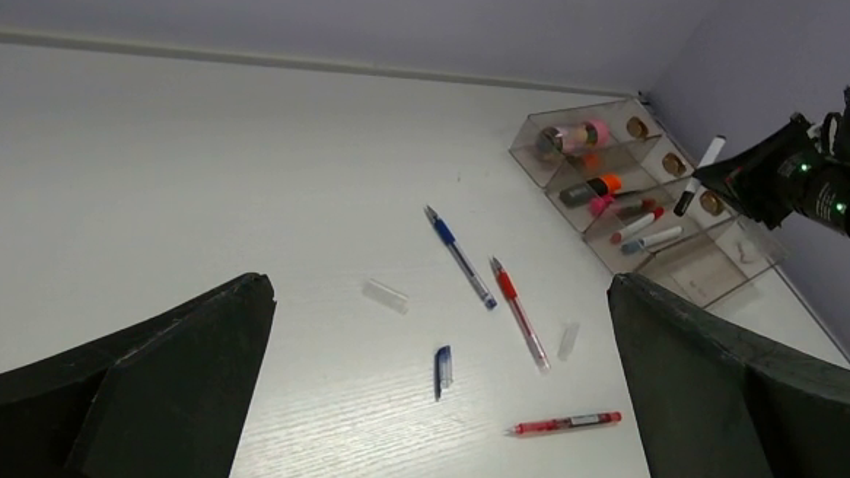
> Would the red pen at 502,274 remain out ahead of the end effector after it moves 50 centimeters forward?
no
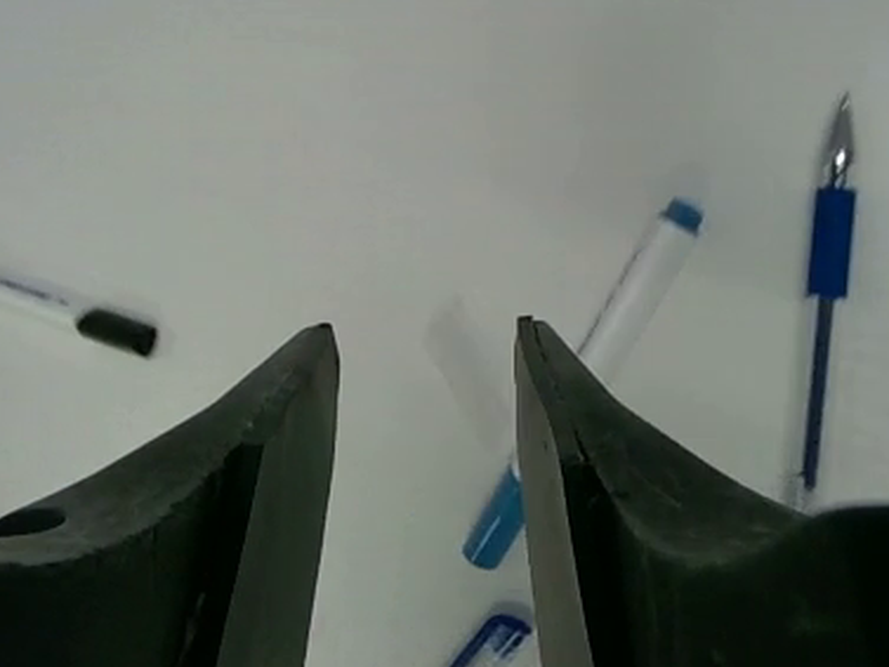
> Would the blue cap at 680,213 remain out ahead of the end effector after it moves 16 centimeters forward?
no
